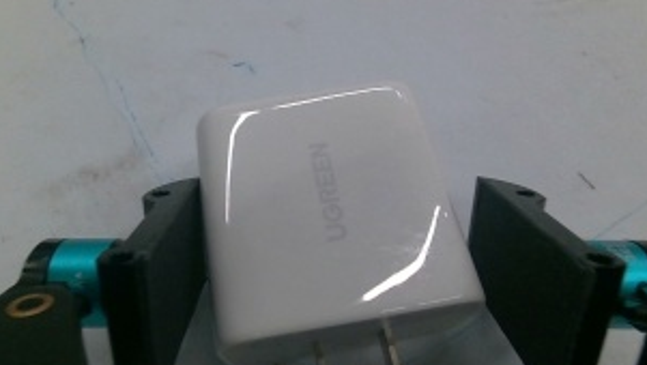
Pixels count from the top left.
Of point (570, 209) and point (147, 5), which is a longer way from the camera? Answer in a sentence.
The farther one is point (147, 5).

Checking: how far is point (626, 82) from point (99, 134)? Measure in mm. Tell me briefly.
Roughly 147 mm.

Please give distance of point (570, 209) from point (46, 310). Measure in mm. Tell me briefly.
Just about 113 mm.

Which of these two is further from the camera: point (76, 179), point (61, 247)? Answer in a sentence.
Point (76, 179) is the farther one.

How far back from the lens is point (99, 134)? Measure in mm. Tell me briefly.
Looks like 126 mm.

